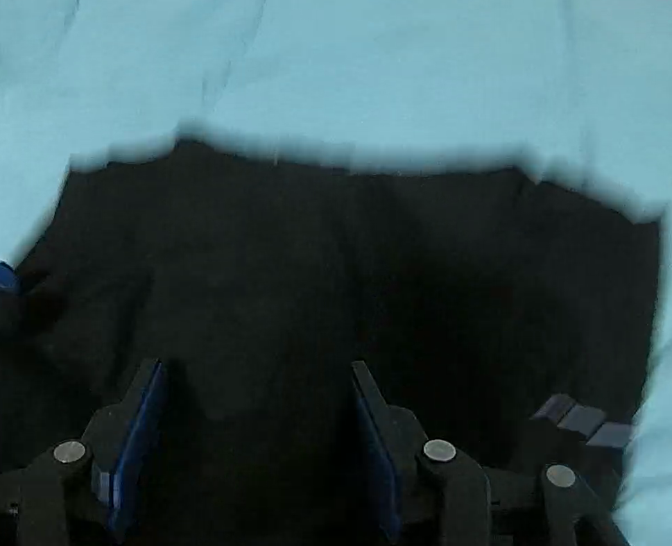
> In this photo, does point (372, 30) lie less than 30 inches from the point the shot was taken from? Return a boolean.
True
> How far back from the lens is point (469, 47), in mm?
349 millimetres
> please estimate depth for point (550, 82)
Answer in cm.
33.0 centimetres
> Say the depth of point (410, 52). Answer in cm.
36.1 centimetres
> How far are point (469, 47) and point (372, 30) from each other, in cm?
9.7 centimetres
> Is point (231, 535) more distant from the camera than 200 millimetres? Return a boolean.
False
